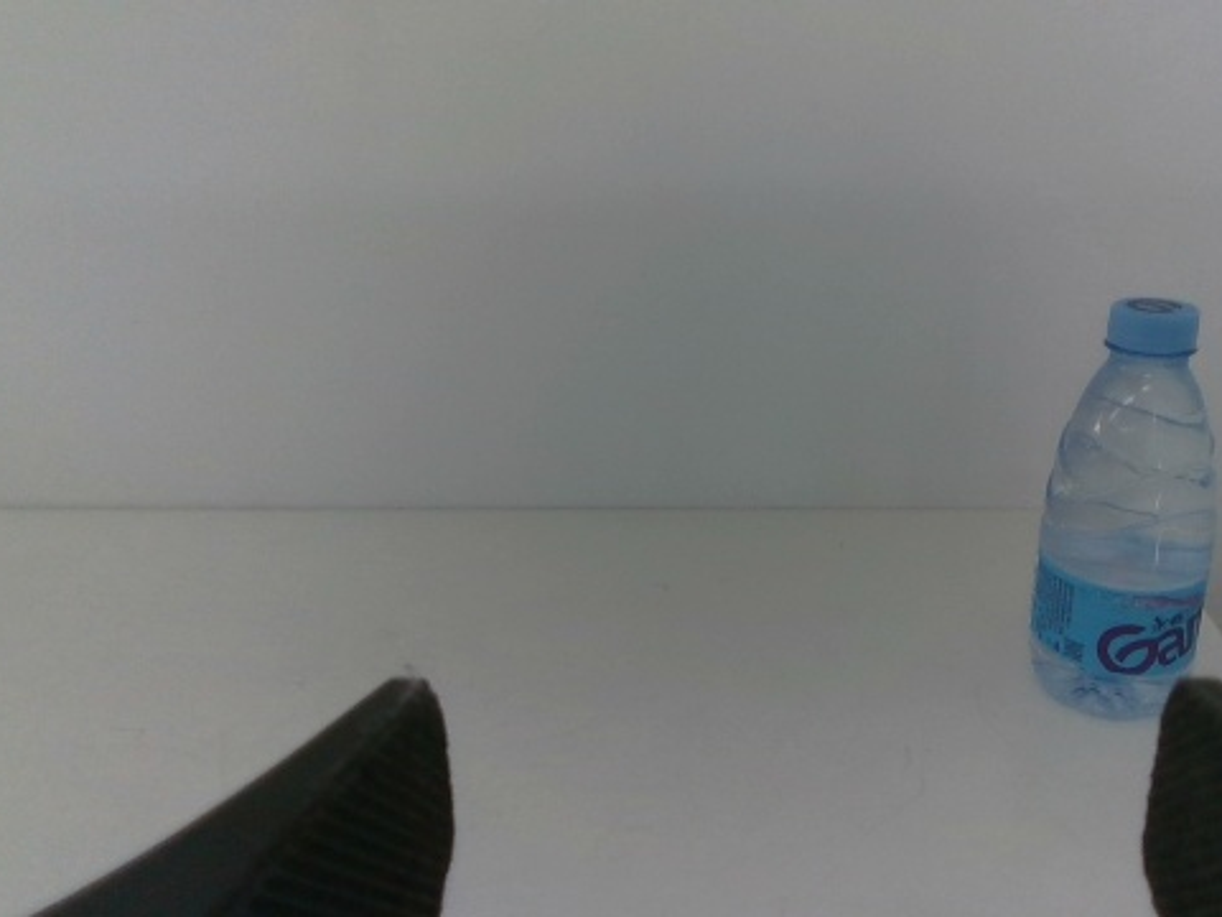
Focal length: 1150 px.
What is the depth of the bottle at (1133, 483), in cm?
45.2
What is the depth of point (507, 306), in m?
0.620
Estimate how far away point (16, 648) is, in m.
0.507
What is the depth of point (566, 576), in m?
0.581
